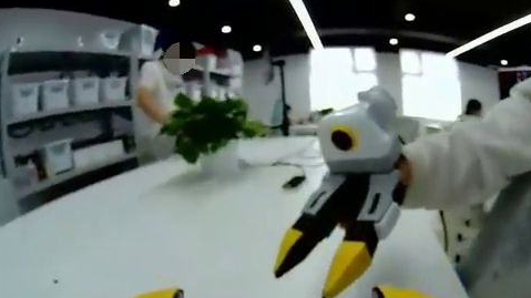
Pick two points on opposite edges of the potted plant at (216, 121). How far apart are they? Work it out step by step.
Physical span: about 23.8 cm
Endpoints: (198, 161), (227, 99)
Apparent span = sqrt((227 - 198)^2 + (161 - 99)^2) = 68 px
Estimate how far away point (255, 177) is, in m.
0.793
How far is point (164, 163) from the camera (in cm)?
115.2
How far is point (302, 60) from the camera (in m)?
4.929
